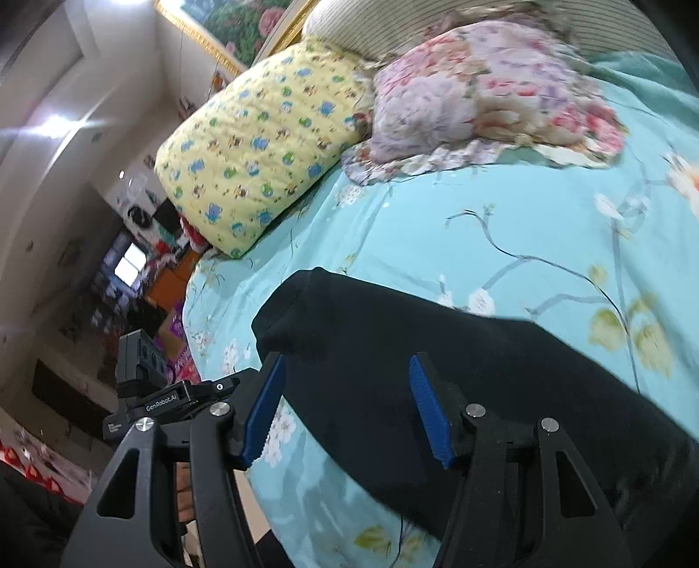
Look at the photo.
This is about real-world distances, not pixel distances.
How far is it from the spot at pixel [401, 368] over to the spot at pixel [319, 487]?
About 13.2 centimeters
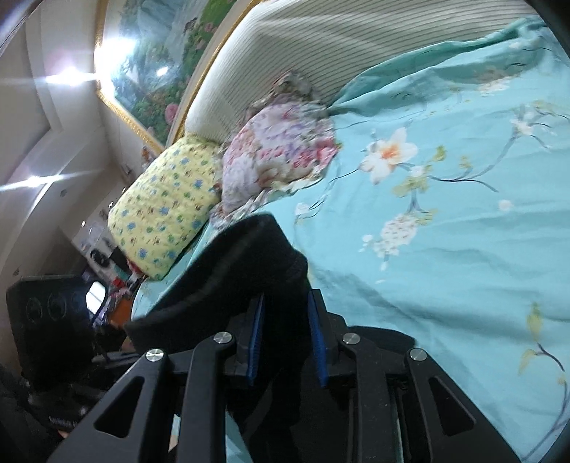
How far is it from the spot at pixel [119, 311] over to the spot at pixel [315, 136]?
About 292.7 centimeters
